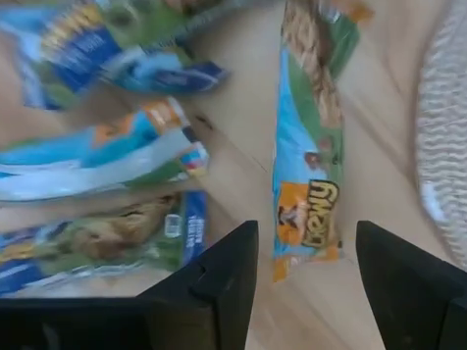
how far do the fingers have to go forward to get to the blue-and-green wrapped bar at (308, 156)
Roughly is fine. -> 1 inch
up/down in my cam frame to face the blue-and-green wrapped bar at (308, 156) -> Up
